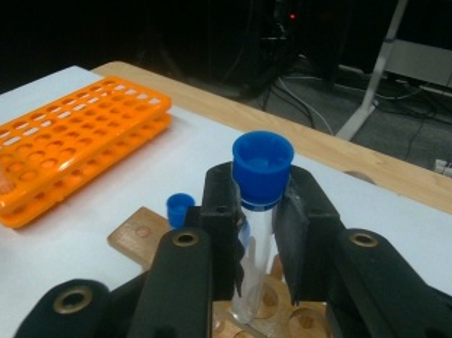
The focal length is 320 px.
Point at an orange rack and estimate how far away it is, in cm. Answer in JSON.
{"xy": [63, 141], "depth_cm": 35.0}
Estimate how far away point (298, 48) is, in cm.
204.6
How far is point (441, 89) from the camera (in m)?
1.795
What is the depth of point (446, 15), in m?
1.478
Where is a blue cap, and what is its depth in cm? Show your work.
Pixel: (262, 150)
Opposite edges: (263, 131), (263, 205)
Size in the image = 205 - 131 = 74 px
Physical size ≈ 2.0 cm
Depth = focal length · physical size / size in the image = 320 · 2.0 / 74 = 8.6 cm
